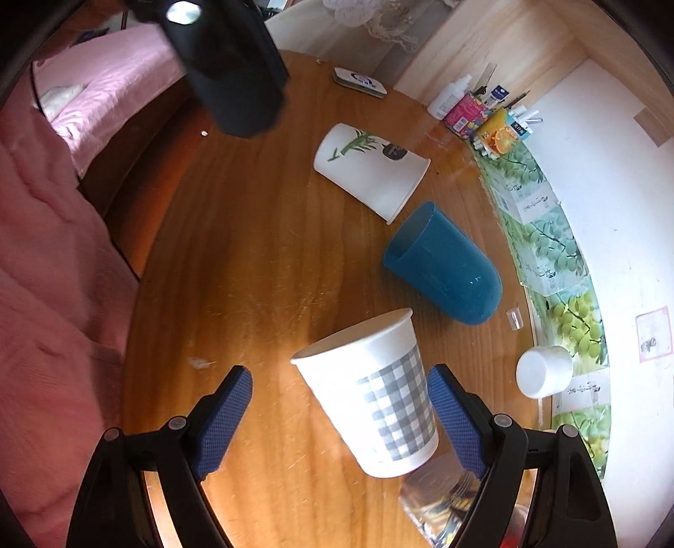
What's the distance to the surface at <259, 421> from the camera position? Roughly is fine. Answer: 14 centimeters.
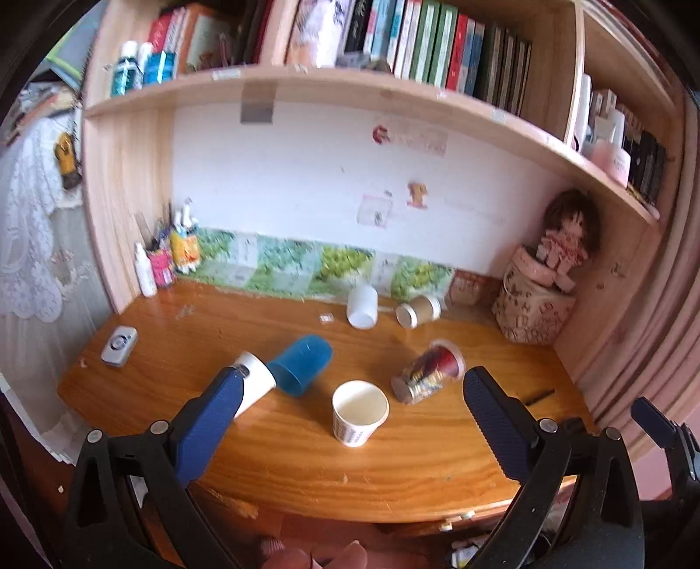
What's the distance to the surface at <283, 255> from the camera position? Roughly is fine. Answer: 68 centimeters.
